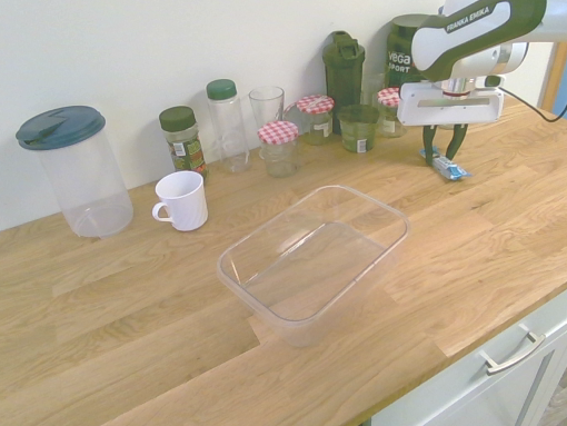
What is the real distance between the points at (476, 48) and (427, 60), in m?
0.093
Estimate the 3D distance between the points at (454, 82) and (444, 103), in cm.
5.8
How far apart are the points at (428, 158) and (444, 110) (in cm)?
11.0
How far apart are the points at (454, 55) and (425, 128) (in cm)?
26.2
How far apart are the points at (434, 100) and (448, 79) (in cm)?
15.3
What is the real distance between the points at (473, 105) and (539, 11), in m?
0.354
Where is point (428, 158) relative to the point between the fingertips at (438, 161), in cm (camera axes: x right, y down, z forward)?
-2.6, -0.5, -1.9
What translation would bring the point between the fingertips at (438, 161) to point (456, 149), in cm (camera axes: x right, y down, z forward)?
2.8, -2.3, -2.8
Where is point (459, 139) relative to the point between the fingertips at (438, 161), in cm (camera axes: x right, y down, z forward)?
3.0, -4.2, -4.1
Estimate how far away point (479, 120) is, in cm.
84.5
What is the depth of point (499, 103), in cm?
82.2
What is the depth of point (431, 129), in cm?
85.9
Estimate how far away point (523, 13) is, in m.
0.491
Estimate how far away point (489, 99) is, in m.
0.823
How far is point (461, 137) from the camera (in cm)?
87.3
